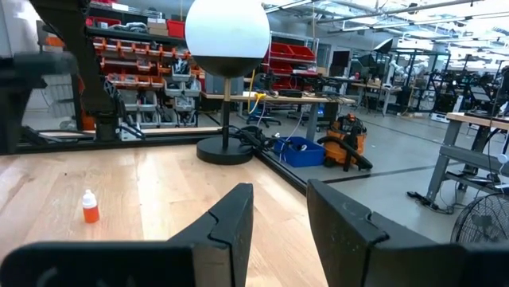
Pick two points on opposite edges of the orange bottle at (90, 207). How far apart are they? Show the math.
True span ≈ 5.1 cm
Edge pixels: (87, 190), (93, 223)
Apparent span = √((93 − 87)² + (223 − 190)²) = 34 px
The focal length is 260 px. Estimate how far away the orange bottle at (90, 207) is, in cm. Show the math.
Depth = focal length × true span / apparent span = 260 × 5.1 / 34 = 39.0 cm
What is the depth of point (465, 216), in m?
1.493
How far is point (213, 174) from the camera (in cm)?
58.5
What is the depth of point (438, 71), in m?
4.935
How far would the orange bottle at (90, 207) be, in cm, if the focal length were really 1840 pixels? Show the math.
Depth = focal length × true span / apparent span = 1840 × 5.1 / 34 = 276.0 cm
